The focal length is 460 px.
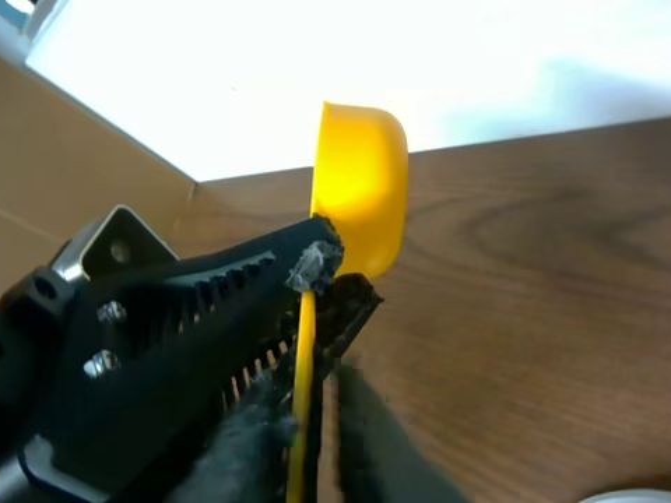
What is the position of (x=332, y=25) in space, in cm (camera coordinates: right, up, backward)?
(-0.4, 20.2, -40.4)

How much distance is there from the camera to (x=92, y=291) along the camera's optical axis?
122 millimetres

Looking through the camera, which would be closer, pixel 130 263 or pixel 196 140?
pixel 130 263

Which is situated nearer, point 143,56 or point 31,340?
point 31,340

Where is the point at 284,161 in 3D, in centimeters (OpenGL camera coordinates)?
(-7.8, 13.6, -67.8)

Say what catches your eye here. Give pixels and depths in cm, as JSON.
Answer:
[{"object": "thin handle", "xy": [306, 366], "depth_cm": 9.0}, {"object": "cup", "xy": [362, 183], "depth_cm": 13.6}]

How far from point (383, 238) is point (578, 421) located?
257 mm

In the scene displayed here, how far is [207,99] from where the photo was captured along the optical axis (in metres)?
0.588

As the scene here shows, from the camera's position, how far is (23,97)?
0.658 meters

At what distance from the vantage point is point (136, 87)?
620mm

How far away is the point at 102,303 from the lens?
117 mm

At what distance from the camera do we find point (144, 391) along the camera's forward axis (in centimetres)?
8.8

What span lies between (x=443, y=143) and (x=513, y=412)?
286 millimetres

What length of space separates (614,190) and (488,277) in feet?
0.377

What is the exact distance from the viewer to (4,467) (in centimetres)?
8.0

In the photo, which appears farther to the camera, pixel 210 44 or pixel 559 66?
pixel 210 44

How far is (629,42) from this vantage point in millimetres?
331

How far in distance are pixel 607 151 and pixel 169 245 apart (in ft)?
2.291
